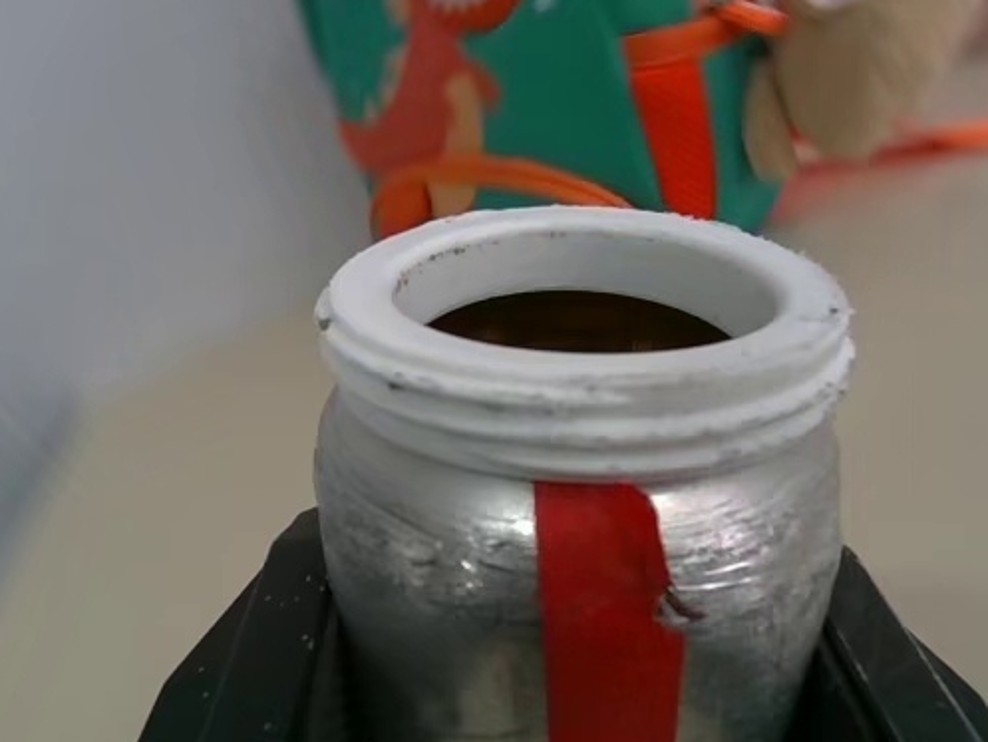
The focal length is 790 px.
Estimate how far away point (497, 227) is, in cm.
7.4
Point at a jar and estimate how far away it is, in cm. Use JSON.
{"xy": [444, 428], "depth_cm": 5.6}
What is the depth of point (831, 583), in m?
0.066
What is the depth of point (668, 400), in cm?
5.4
